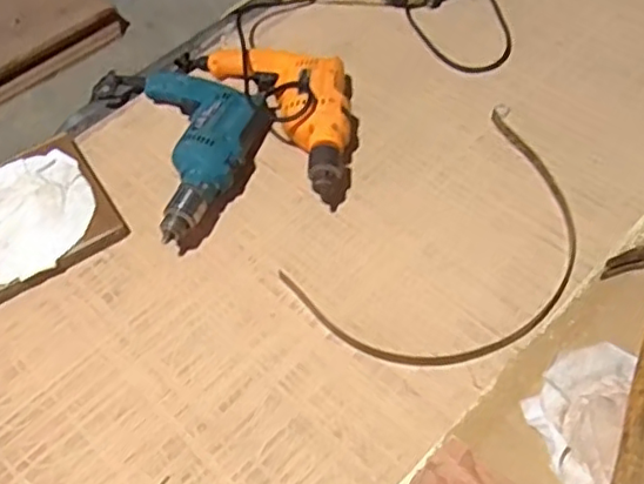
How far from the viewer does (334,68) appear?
0.893 m

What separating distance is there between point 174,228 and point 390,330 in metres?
0.270

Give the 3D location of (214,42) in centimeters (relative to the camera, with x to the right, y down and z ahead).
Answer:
(-16.1, -29.8, 102.5)

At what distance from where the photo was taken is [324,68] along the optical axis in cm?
88.5

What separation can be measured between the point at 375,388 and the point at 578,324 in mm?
223

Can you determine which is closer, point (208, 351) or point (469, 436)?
point (469, 436)

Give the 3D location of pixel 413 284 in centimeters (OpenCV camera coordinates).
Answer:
(10.1, 4.8, 76.0)

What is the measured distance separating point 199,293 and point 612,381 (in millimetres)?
445

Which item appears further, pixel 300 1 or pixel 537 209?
pixel 300 1

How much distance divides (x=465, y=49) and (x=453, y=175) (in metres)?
0.227

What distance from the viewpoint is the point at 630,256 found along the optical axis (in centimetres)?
74.4

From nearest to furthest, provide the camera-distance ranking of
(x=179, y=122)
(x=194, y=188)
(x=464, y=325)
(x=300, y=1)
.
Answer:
(x=464, y=325) → (x=194, y=188) → (x=179, y=122) → (x=300, y=1)

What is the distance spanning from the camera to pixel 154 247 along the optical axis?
2.650 ft

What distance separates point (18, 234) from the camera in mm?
819

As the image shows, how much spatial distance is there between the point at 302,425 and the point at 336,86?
431 mm

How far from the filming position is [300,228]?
81.9 cm

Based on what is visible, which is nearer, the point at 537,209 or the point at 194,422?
the point at 194,422

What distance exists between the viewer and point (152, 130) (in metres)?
0.929

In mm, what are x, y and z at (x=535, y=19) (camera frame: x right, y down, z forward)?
(308, -322, 992)

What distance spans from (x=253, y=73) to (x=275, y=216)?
0.733 feet

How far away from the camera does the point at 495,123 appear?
35.07 inches

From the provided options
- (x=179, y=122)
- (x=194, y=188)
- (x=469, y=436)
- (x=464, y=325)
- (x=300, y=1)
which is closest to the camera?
(x=469, y=436)

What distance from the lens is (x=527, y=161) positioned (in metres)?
0.851
